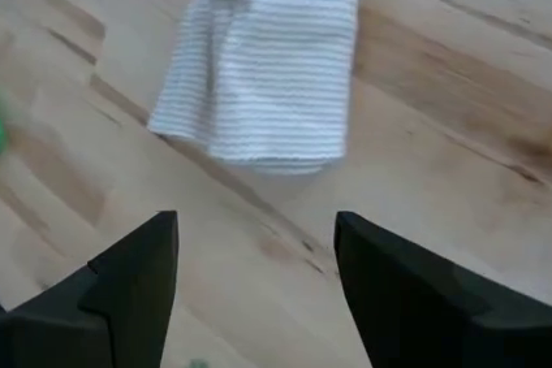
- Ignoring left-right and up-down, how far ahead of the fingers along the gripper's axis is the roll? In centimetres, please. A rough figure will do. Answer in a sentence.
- It's 8 cm.
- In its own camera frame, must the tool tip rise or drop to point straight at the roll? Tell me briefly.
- Up from the camera's view.
